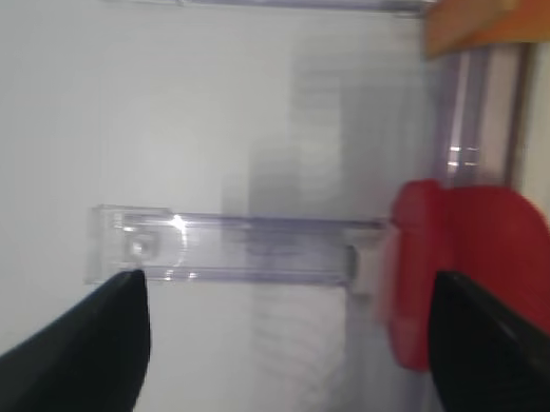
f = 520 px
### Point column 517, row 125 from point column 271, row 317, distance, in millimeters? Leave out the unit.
153

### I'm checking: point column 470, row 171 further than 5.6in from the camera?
Yes.

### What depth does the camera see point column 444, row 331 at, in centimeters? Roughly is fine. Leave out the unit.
11

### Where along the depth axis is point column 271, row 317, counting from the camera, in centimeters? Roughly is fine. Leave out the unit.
26

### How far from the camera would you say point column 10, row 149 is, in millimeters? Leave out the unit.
254

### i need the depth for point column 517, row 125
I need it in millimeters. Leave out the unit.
248

